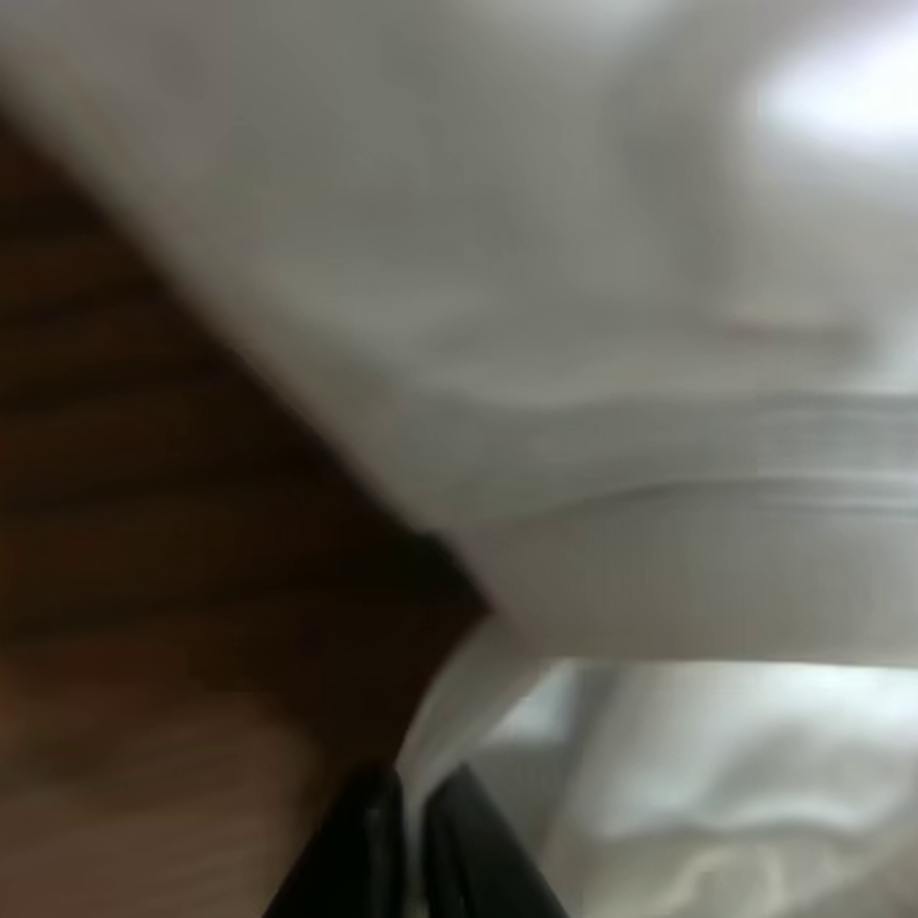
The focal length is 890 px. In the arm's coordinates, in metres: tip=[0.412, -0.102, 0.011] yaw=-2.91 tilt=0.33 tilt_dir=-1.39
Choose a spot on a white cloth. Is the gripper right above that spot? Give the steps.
White cloth: pixel (755, 295)
Going straight down, the gripper lands at: (405, 735)
Error right in the image ≈ 0.041 m
Error up in the image ≈ 0.055 m
Image right, in the arm's axes = (cos(yaw), sin(yaw)) = (cos(-2.91), sin(-2.91)) = (-0.973, -0.230)
Image up, in the arm's axes = (-sin(yaw), cos(yaw)) = (0.230, -0.973)
Move = error right · image right + error up · image up = 0.041 · (-0.973, -0.230) + 0.055 · (0.230, -0.973) = (-0.027, -0.063) m
New position = tip + move = (0.412, -0.102) + (-0.027, -0.063) = (0.385, -0.165) m
Distance to move = √((-0.027)² + (-0.063)²) = 0.069 m
Lined up (within 0.02 m)? 0.069 ≥ 0.02, so no
